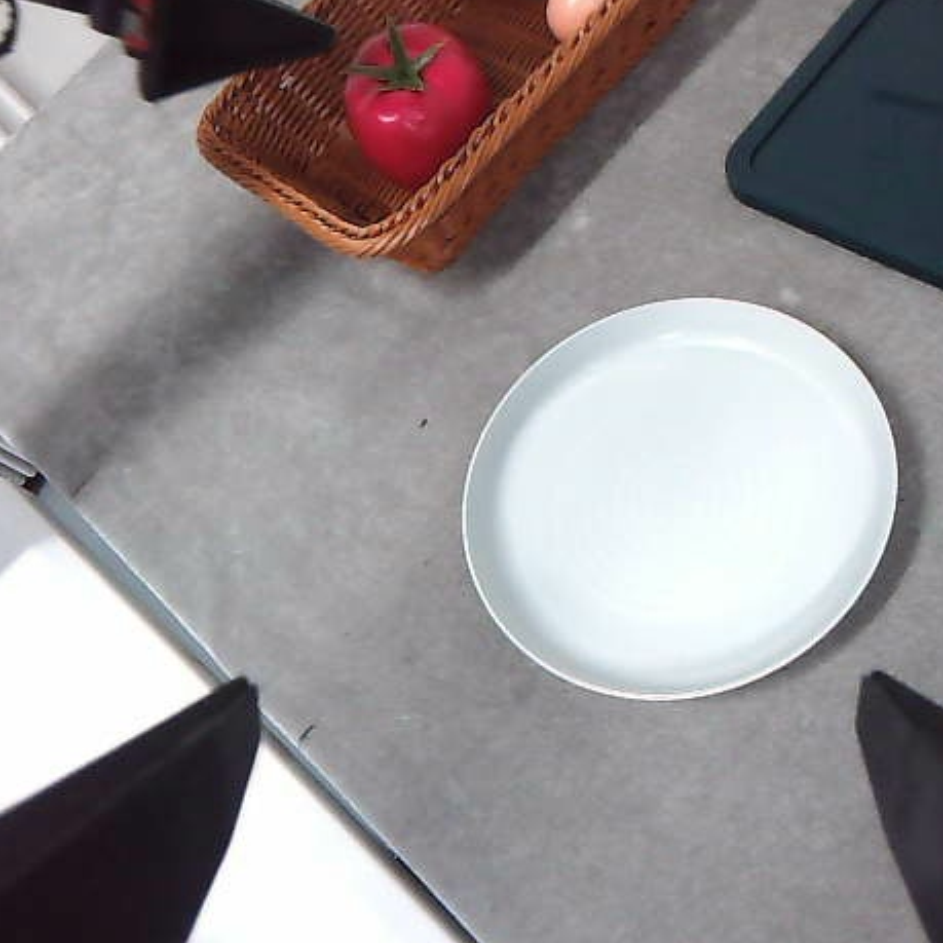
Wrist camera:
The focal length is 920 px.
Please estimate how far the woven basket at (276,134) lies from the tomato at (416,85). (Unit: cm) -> 14.4 centimetres
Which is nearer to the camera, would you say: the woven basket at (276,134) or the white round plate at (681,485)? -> The white round plate
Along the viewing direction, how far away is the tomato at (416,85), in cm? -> 46.5 centimetres
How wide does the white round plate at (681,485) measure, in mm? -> 184 millimetres
